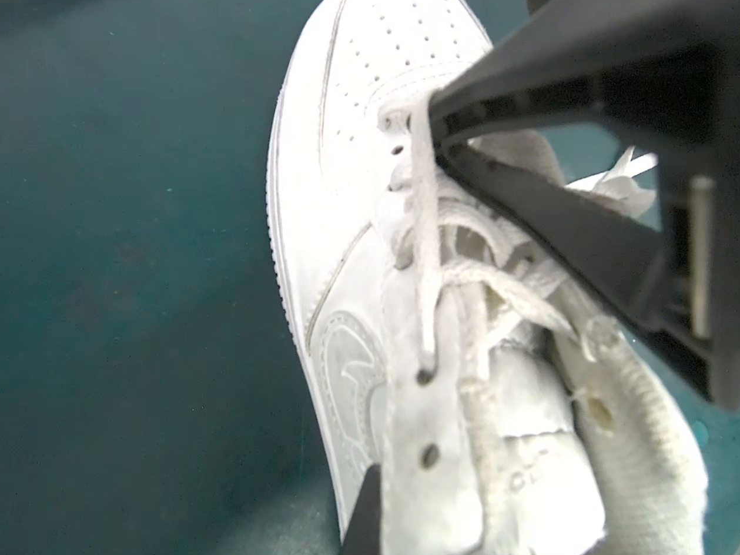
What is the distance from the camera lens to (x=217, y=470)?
0.484 feet

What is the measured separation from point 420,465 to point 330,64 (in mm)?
133

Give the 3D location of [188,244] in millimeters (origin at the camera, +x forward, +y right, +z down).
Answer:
(160, -70, -12)

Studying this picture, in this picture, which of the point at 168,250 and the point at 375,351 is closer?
the point at 375,351

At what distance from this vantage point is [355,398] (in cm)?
12.0

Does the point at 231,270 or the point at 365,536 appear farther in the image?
the point at 231,270

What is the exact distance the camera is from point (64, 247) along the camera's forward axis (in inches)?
5.94

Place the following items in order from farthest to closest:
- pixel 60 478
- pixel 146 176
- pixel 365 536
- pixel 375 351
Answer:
pixel 146 176
pixel 60 478
pixel 375 351
pixel 365 536

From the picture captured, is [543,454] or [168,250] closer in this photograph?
[543,454]

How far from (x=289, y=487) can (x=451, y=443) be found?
0.336ft

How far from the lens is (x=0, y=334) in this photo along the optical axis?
0.142 meters

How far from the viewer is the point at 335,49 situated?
0.150 meters

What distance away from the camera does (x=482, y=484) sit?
2.65 inches

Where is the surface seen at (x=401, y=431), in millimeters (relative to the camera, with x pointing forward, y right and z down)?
(77, 6, 28)

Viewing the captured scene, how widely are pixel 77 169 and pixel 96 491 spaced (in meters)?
0.108

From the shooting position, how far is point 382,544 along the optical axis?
6.7cm

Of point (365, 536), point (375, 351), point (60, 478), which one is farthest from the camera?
point (60, 478)

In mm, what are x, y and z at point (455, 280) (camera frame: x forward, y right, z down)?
(88, 20, 1)

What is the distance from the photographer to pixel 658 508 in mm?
76

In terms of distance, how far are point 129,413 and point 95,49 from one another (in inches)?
5.28

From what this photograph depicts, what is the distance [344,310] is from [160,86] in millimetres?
124

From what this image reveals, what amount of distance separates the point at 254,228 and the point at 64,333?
0.072 metres

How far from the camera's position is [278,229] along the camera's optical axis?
15.0 cm
